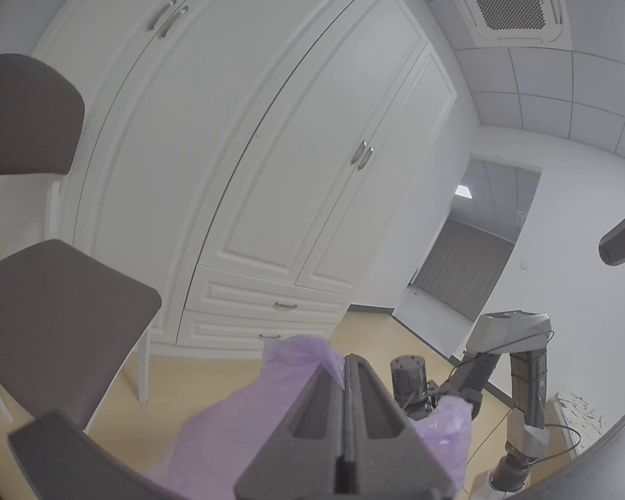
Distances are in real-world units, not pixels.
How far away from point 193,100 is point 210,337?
81.8 centimetres

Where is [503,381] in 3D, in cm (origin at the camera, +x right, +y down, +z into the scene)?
(179.4, 130.3, 130.5)

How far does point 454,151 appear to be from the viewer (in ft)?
6.47

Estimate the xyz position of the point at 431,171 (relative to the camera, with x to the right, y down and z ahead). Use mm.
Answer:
(1215, -830, 1900)

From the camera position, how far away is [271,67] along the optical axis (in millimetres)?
504

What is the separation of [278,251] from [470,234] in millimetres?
6683

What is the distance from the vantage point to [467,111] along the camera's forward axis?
1.81 m

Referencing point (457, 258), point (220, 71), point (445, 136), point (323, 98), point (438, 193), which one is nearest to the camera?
point (220, 71)

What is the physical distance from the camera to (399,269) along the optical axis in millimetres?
2322

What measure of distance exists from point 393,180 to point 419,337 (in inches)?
82.73

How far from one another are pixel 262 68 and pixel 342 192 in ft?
1.71

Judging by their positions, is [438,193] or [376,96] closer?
[376,96]

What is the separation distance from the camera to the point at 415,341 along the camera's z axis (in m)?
2.05

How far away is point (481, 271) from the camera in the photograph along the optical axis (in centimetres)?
475.5

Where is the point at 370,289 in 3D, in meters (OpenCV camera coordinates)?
(0.606, 0.422, 2.165)

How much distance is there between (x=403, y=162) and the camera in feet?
2.98

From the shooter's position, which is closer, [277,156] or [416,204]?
[277,156]

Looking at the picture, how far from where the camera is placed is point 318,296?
98.5 cm

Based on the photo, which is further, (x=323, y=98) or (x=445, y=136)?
(x=445, y=136)

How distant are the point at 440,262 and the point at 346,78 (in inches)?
264.59

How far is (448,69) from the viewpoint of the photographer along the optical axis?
4.636 ft

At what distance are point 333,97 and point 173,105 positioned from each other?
19.69 inches

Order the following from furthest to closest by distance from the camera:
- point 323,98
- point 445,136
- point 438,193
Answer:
point 438,193
point 445,136
point 323,98
